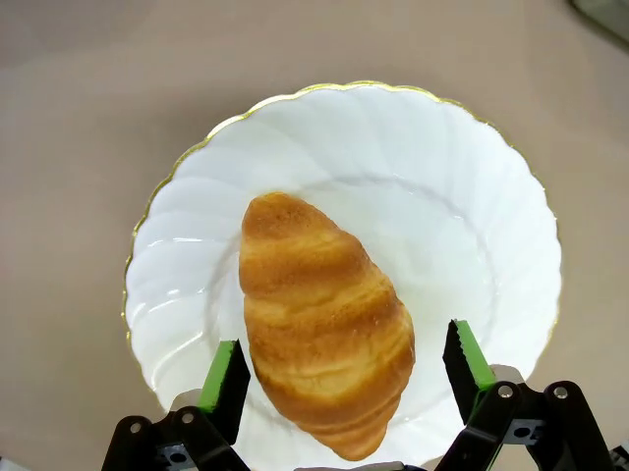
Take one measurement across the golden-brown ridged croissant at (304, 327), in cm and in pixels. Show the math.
Physical size ~ 6.6 cm
Edge pixels: (247, 336), (407, 312)
Size in the image = sqrt((407 - 247)**2 + (336 - 312)**2) = 162 px
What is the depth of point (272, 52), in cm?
13.7
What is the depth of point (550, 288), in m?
0.165
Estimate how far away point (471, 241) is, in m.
0.157
